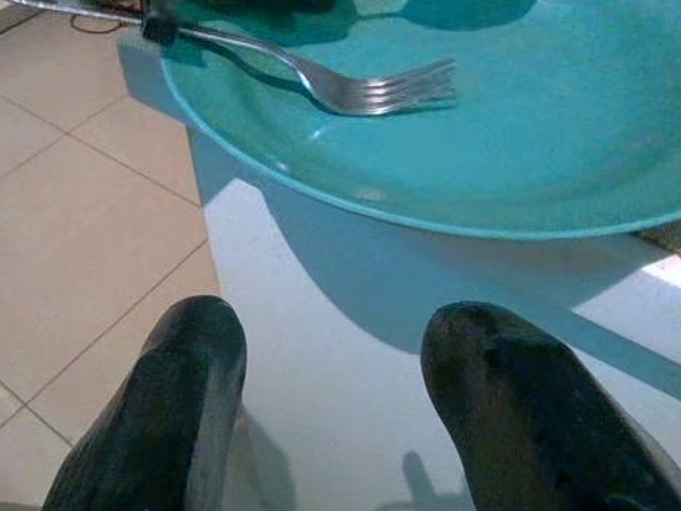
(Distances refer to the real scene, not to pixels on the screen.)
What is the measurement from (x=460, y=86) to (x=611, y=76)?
0.194 ft

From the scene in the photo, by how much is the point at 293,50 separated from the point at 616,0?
0.461 feet

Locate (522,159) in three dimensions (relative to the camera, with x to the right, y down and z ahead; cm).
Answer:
(6.4, -3.3, 21.6)

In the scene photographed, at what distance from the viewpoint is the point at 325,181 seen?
0.19m

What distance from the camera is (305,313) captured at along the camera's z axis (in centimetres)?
40.1

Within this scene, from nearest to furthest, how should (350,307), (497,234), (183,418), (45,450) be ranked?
(183,418)
(497,234)
(350,307)
(45,450)

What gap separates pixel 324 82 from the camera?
0.23 meters

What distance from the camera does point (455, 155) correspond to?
217 millimetres

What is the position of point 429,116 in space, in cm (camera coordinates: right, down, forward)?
(3.4, -5.3, 23.3)

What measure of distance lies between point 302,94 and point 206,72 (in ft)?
0.13

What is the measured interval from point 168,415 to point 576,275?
0.609ft

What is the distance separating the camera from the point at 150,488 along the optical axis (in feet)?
0.19

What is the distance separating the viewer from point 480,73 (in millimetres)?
253

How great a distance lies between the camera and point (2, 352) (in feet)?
3.21

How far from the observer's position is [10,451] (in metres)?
0.88

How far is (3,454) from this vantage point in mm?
871

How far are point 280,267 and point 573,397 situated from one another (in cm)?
31.7

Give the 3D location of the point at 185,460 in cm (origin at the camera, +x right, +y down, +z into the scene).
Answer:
(-1.6, 2.2, 6.0)

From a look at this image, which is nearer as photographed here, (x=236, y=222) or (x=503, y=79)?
(x=503, y=79)

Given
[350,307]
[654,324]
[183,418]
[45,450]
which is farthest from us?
[45,450]

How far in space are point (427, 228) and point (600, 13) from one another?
171 mm

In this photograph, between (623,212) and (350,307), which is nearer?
(623,212)

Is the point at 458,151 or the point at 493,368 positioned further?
the point at 458,151
